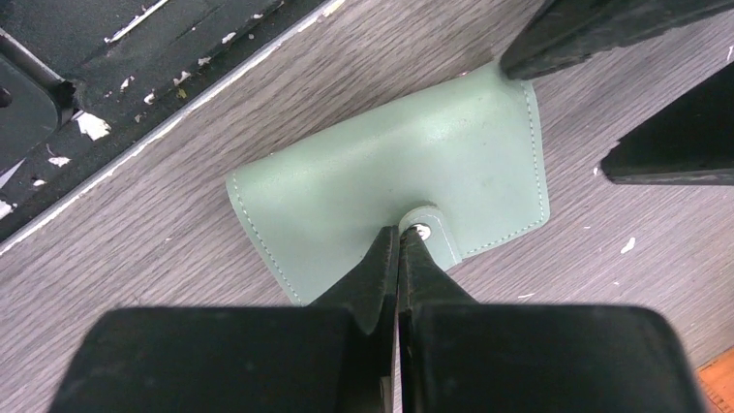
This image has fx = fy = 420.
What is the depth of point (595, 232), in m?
0.216
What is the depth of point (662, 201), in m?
0.218
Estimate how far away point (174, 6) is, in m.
0.122
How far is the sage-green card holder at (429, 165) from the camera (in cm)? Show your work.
Actual span ≈ 10.4 cm
Edges: (258, 250), (541, 136)
Span in the image = sqrt((541 - 258)^2 + (250 - 136)^2) = 305 px
Depth = focal length * actual span / span in the image = 420 * 10.4 / 305 = 14.3 cm
